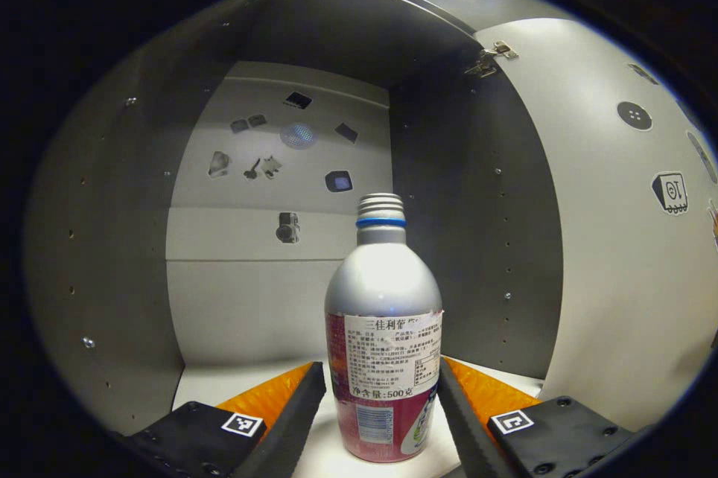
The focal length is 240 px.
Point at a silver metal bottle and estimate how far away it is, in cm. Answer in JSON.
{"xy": [382, 334], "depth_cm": 10.1}
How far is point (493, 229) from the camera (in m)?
0.24
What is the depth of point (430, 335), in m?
0.11
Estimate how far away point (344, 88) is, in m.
0.37
